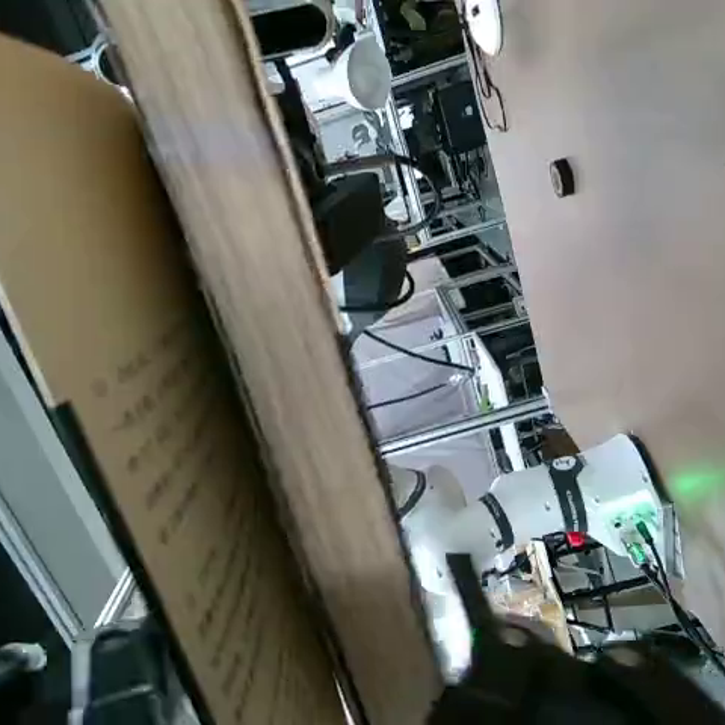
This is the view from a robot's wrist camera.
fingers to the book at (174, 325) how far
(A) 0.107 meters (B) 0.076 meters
(B) 0.076 meters
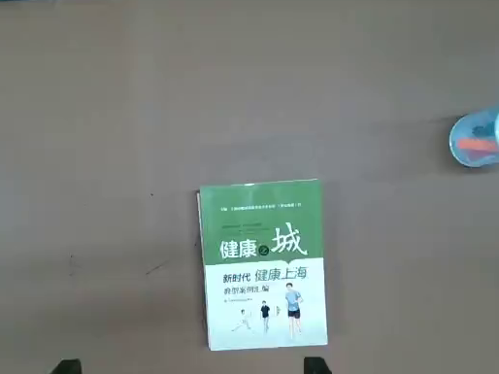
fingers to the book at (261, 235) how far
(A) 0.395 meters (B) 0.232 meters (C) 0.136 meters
(A) 0.395 meters
